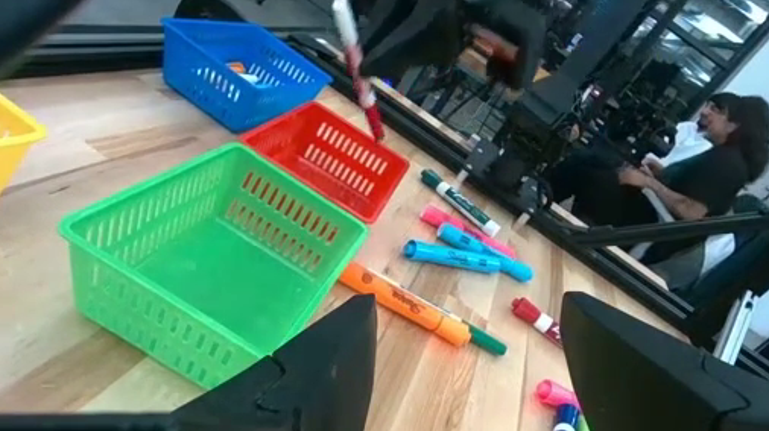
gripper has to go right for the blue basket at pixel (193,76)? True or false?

false

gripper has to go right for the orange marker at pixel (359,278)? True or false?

false

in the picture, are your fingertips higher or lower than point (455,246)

lower

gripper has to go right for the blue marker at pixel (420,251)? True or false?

false

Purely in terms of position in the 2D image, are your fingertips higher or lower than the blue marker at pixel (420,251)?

lower

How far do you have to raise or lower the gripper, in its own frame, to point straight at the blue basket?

up by 4 cm

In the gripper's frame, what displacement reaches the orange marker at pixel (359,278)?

left by 6 cm; down by 11 cm; forward by 24 cm

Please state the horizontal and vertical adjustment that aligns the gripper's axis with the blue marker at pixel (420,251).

left by 2 cm; down by 12 cm

